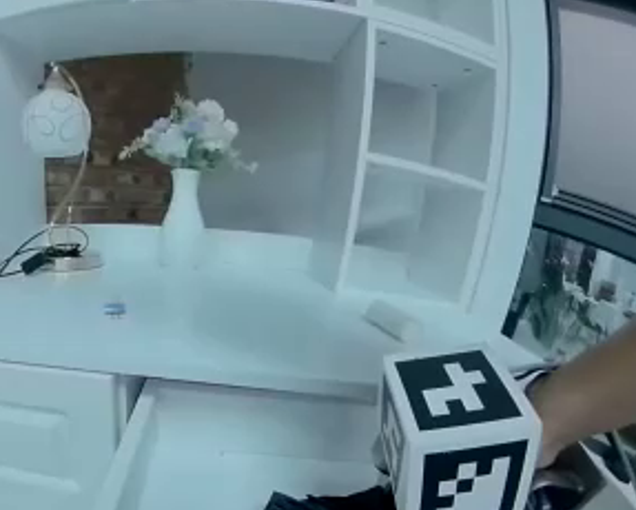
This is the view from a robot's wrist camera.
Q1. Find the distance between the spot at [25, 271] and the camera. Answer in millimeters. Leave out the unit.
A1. 442

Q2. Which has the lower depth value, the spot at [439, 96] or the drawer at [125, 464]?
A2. drawer at [125, 464]

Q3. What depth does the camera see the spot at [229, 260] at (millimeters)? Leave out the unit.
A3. 806

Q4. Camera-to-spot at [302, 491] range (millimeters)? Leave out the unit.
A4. 301

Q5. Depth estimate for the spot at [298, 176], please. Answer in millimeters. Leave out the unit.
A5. 1167

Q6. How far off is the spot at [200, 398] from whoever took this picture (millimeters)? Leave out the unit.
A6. 302

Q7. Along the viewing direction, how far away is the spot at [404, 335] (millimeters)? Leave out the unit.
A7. 447

